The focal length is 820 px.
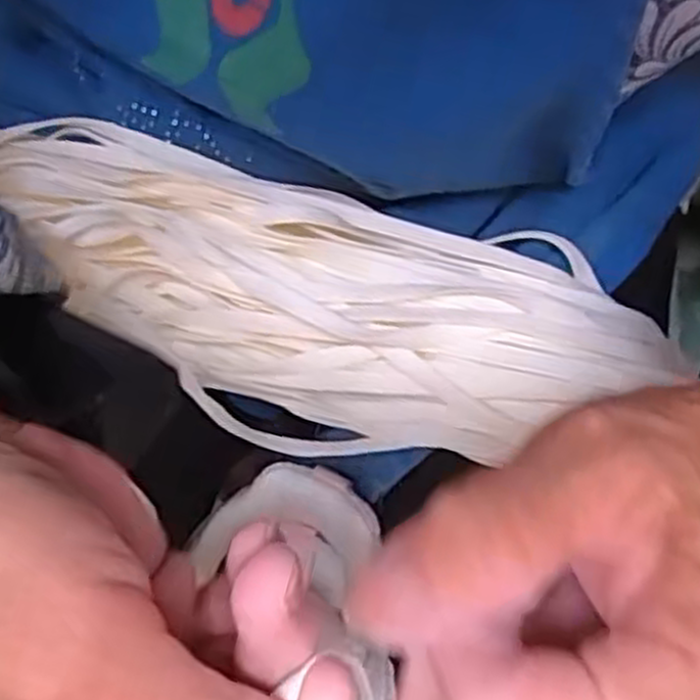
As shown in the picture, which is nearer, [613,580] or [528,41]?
[613,580]

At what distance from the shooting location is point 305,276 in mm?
312

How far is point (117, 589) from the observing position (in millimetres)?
152

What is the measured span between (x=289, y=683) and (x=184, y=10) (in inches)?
8.33

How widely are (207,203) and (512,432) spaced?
0.482 feet

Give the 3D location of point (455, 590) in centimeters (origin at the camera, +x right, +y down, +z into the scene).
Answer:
(1.7, 3.9, 13.9)

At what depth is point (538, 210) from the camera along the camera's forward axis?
0.332 meters

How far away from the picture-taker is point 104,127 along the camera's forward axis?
1.052 ft

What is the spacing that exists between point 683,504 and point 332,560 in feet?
0.689

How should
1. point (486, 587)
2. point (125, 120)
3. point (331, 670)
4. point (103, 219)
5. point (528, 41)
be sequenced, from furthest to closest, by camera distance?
point (125, 120) > point (103, 219) > point (528, 41) > point (331, 670) > point (486, 587)

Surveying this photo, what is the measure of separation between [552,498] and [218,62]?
7.55 inches

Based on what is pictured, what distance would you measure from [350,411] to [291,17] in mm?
151

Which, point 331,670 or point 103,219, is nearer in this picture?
point 331,670

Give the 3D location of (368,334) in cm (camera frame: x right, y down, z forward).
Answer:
(0.7, -0.6, 30.7)

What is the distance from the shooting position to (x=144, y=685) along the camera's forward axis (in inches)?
5.86

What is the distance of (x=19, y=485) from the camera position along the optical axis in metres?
0.157

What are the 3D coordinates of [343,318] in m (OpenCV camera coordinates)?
(-0.003, -0.012, 0.306)

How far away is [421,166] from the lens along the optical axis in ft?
0.918

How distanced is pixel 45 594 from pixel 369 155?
18.3cm

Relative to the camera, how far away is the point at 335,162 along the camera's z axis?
0.287 meters

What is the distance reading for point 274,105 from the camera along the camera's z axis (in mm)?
271

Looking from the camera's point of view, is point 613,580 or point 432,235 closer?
point 613,580

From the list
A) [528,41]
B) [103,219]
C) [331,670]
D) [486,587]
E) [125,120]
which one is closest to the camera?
[486,587]
